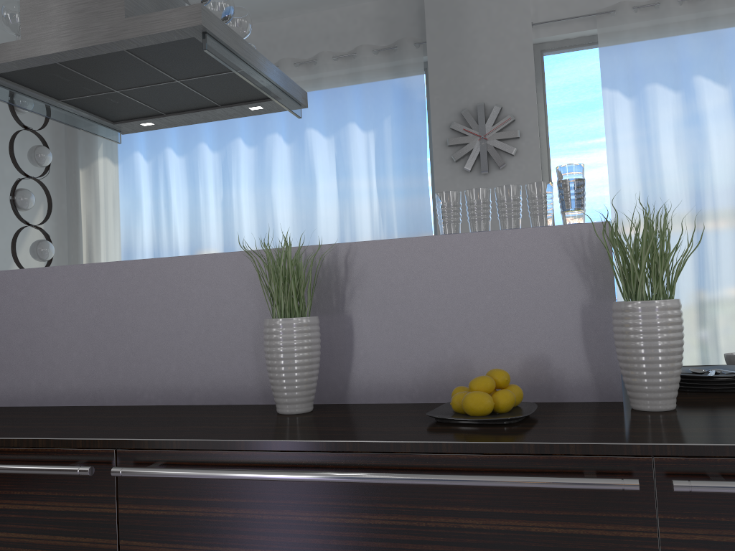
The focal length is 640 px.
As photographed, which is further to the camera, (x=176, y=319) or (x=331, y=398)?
(x=176, y=319)

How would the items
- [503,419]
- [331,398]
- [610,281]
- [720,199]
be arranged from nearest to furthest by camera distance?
[503,419]
[610,281]
[331,398]
[720,199]

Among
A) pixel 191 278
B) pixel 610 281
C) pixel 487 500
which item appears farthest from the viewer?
pixel 191 278

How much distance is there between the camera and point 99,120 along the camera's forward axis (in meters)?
2.90

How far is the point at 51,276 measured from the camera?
2.05m

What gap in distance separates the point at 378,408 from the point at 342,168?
3461mm

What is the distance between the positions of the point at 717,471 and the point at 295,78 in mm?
4532

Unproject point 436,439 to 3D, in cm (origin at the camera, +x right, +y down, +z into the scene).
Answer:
(13, 32, 123)

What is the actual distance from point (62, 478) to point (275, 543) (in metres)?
0.53

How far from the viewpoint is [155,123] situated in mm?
2993

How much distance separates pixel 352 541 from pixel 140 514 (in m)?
0.48

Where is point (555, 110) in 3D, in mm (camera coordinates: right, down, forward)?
(1381, -1217, 4682)

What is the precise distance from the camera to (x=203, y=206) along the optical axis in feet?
17.2

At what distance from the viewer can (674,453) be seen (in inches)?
43.2

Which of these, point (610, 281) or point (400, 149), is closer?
point (610, 281)

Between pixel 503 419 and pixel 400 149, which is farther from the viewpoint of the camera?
pixel 400 149

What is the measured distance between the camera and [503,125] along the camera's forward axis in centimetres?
445

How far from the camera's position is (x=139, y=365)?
194 cm

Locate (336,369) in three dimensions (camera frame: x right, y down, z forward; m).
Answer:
(-0.08, 0.26, 1.77)

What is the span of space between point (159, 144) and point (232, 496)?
459 cm

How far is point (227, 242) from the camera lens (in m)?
5.14

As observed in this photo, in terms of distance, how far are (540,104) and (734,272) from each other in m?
1.76

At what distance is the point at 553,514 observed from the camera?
1.15 m
